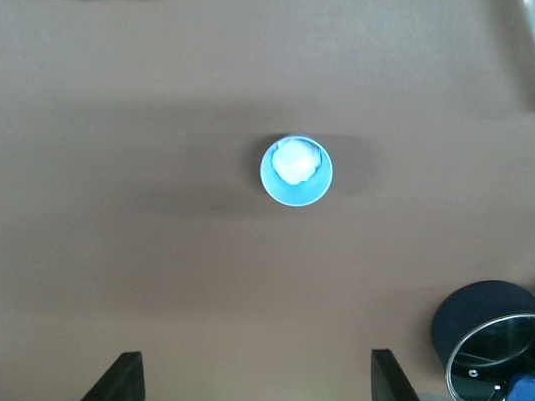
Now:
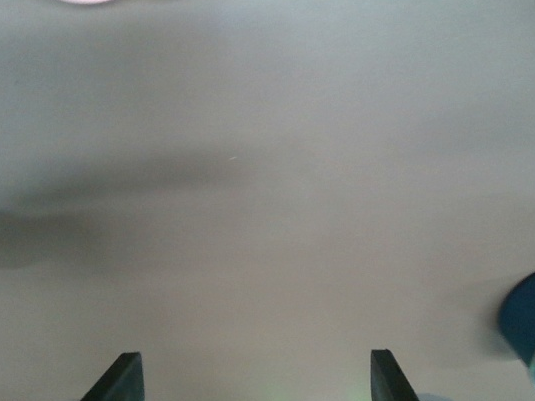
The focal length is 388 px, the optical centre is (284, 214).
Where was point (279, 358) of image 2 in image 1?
[218, 338]
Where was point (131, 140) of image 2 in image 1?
[102, 108]
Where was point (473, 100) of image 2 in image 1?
[392, 104]
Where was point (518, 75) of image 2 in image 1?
[432, 85]
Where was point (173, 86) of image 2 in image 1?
[138, 67]
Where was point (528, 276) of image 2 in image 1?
[461, 288]
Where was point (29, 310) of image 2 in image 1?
[5, 252]
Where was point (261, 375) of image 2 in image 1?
[201, 354]
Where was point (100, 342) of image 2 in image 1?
[60, 293]
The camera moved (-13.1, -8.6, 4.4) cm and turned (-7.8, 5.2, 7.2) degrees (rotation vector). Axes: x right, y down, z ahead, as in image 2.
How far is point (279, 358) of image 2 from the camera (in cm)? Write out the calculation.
In image 1: (218, 338)
Lens distortion: small
Corrected for the turn = (218, 338) rotated by (7.8, -5.2, -7.2) degrees = (197, 293)
Disparity in x = 197 - 279 = -82 px
Pixels from centre = 197 - 284 = -87 px
Depth = (focal length × move right - pixels from centre × move ahead) / disparity = (388 × (-13.1) - (-87) × 4.4) / (-82) = (-5082.8 - (-382.8)) / (-82) = -4700 / (-82) = 57.3 cm
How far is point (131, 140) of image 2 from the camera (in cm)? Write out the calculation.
In image 1: (102, 108)
Lens distortion: small
Corrected for the turn = (102, 108) rotated by (7.8, -5.2, -7.2) degrees = (30, 70)
Disparity in x = 30 - 131 = -101 px
Pixels from centre = 30 - 284 = -254 px
Depth = (focal length × move right - pixels from centre × move ahead) / disparity = (388 × (-13.1) - (-254) × 4.4) / (-101) = (-5082.8 - (-1117.6)) / (-101) = -3965.2 / (-101) = 39.3 cm
